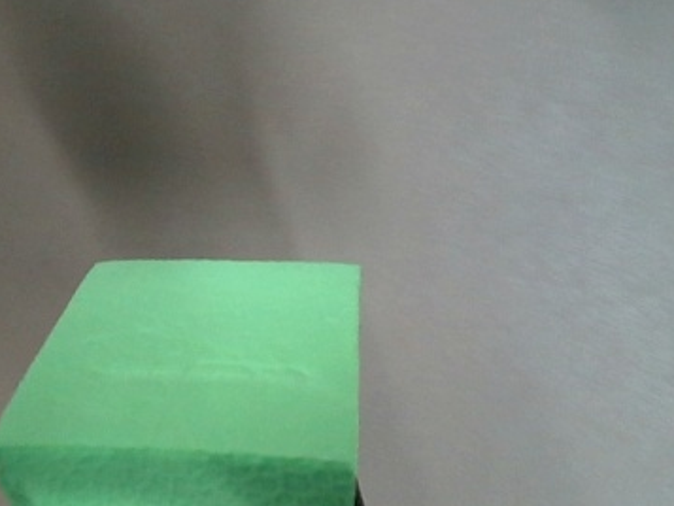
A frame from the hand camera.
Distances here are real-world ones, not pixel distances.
I'd like to know the distance between the spot at (325, 191) and the spot at (316, 8). Reply in plain English.
Measured point to point, the spot at (325, 191) and the spot at (316, 8) are 2.5 inches apart.
What's the depth to the spot at (673, 435)? Reply in plain English.
The z-distance from the camera to the spot at (673, 435) is 11.2 inches.
I want to know how far the spot at (338, 229) is from the camera. Reply in plain English.
The range from the camera to the spot at (338, 229) is 10.6 inches.
